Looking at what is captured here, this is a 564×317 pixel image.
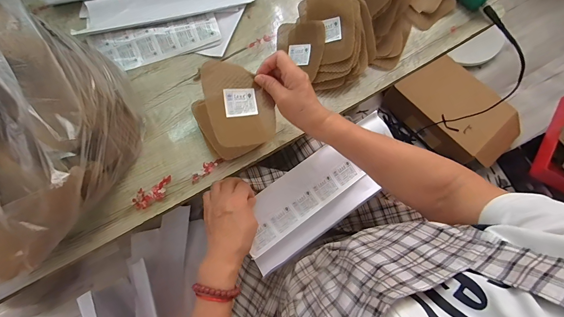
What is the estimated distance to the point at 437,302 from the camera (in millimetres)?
238

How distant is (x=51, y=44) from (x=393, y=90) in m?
0.99

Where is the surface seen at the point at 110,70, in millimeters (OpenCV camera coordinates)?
(-282, -145, 485)

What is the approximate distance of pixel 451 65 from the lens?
107.9 centimetres

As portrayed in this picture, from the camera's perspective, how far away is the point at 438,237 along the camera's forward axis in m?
0.29

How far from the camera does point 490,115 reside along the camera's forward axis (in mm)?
998

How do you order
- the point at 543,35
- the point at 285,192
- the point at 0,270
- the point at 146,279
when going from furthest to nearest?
the point at 543,35 > the point at 146,279 > the point at 285,192 > the point at 0,270

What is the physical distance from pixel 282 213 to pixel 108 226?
0.28 m

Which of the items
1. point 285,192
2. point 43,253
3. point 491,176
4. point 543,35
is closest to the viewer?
point 43,253

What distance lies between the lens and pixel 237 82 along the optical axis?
42.1 centimetres

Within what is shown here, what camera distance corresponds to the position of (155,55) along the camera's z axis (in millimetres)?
587

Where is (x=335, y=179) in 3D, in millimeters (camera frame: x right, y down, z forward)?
(96, 37, 509)

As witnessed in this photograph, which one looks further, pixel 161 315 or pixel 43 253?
pixel 161 315

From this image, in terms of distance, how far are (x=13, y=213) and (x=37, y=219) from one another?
0.02m

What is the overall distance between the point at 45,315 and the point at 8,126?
3.150ft

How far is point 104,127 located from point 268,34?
35.8 centimetres

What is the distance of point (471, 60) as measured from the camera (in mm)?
1201

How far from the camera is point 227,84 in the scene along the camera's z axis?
41.5 centimetres

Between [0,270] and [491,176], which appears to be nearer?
[0,270]

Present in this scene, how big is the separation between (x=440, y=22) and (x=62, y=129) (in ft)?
2.24

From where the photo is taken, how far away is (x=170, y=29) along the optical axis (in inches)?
23.08

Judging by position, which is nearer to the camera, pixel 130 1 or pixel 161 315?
pixel 130 1

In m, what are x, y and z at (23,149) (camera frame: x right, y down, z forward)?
(-0.274, -0.009, 0.314)
